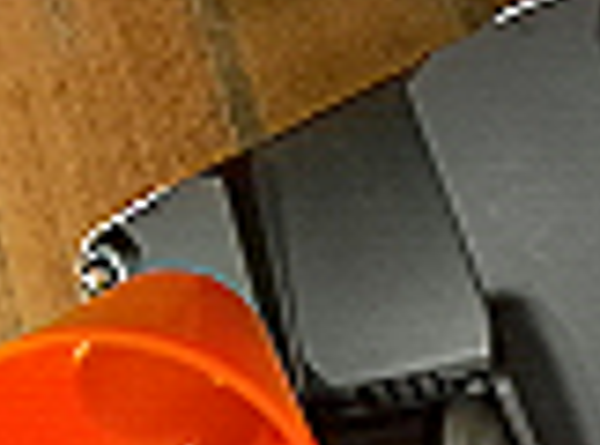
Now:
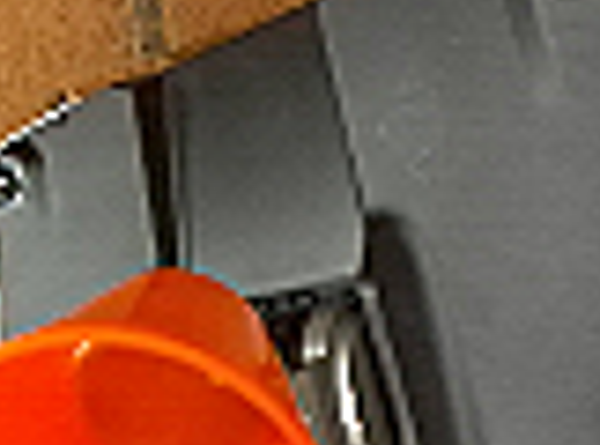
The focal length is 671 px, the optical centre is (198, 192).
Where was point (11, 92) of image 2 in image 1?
[88, 166]
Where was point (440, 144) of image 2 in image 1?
[559, 223]
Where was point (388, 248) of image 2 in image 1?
[516, 333]
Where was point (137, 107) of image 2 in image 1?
[230, 194]
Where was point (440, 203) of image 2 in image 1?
[567, 284]
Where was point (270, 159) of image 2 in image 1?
[373, 238]
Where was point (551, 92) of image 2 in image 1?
out of view
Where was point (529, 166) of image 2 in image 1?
out of view
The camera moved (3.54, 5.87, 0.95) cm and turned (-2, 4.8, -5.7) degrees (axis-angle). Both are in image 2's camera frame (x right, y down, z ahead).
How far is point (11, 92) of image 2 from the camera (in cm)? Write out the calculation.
Match in image 1: (88, 166)
Lens distortion: small
With the camera's turn undone = (88, 166) rotated by (2, -4.8, 5.7) degrees = (33, 128)
Disparity in y = 128 - 92 = 36 px
Pixels from centre = 128 - 192 = -64 px
Depth = (focal length × move down - pixels from centre × move ahead) / disparity = (671 × 5.87 - (-64) × 0.95) / 36 = (3938.77 - (-60.8)) / 36 = 3999.57 / 36 = 111.1 cm
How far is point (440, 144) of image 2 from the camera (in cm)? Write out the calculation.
Match in image 1: (559, 223)
Lens distortion: small
With the camera's turn undone = (559, 223) rotated by (2, -4.8, 5.7) degrees = (486, 230)
Disparity in y = 230 - 144 = 86 px
Pixels from centre = 230 - 192 = 38 px
Depth = (focal length × move down - pixels from centre × move ahead) / disparity = (671 × 5.87 - 38 × 0.95) / 86 = (3938.77 - 36.1) / 86 = 3902.67 / 86 = 45.4 cm
